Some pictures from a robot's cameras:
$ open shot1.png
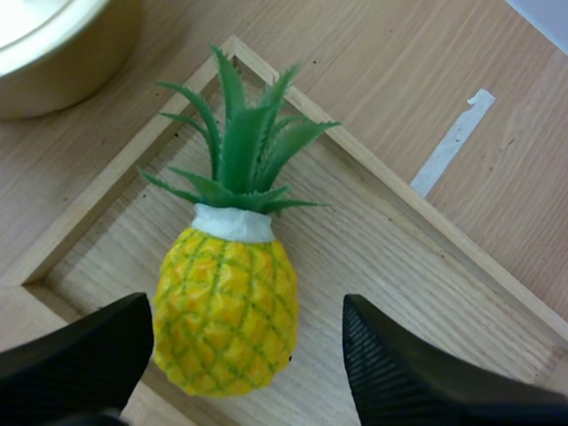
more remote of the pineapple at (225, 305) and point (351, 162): point (351, 162)
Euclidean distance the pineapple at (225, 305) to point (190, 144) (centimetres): 9.6
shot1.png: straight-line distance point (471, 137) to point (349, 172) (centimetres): 8.5
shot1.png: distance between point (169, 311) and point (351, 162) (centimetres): 11.4
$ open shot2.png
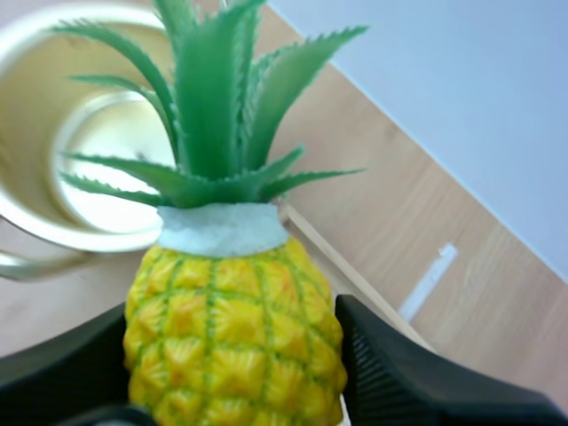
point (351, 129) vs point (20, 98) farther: point (351, 129)
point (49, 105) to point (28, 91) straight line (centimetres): 1.3
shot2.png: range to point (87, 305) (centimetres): 24.8
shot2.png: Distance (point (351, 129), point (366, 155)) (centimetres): 3.2
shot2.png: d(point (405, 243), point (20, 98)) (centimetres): 30.6
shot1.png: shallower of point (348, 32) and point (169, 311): point (169, 311)
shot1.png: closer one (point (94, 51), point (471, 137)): point (94, 51)
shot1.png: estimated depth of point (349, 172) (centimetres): 18.8
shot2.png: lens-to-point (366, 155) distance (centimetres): 33.4
